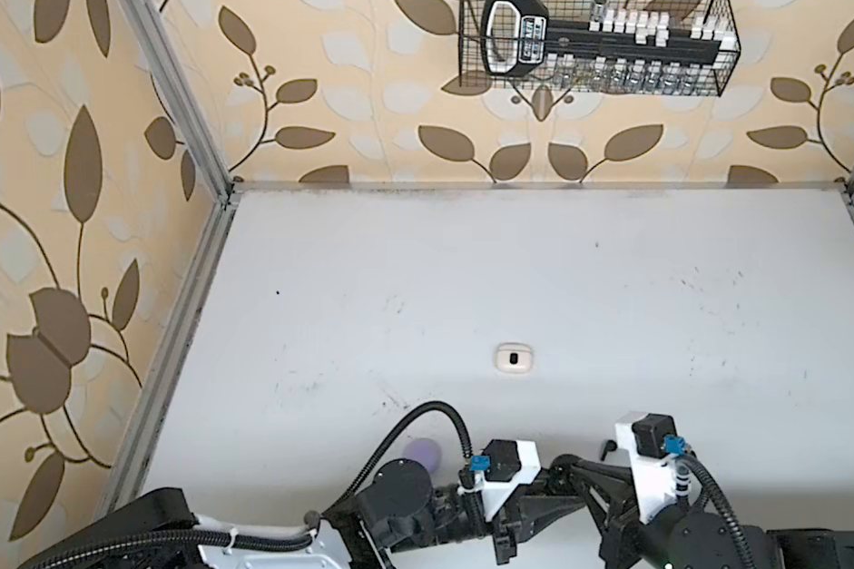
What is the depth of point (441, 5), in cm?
98.5
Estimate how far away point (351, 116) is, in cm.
114.9
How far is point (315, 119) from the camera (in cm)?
115.4
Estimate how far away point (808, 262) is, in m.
1.124
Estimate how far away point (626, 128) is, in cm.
116.3
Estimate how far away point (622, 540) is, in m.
0.586
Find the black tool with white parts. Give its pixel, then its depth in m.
(518, 39), 0.857 m
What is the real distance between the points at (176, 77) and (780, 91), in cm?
98.4
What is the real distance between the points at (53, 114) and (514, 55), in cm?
58.2
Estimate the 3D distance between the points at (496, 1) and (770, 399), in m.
0.667
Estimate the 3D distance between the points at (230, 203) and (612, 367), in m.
0.756
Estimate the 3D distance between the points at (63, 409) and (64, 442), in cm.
4.1
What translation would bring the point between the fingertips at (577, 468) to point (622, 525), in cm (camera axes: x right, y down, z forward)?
2.6, 1.5, -10.8
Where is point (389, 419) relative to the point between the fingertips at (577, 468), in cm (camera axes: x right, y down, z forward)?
-19.8, -4.3, 2.9
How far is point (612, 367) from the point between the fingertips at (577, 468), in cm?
31.4
